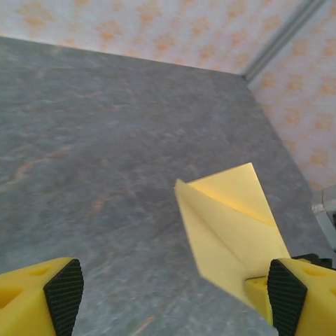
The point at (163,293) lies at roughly 15.0 in from the camera.
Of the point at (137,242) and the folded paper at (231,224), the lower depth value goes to the folded paper at (231,224).
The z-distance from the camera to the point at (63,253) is 13.7 in.
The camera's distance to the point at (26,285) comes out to 2.8 in.
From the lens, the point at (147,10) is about 22.4 in away.
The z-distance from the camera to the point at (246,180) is 9.6 in.
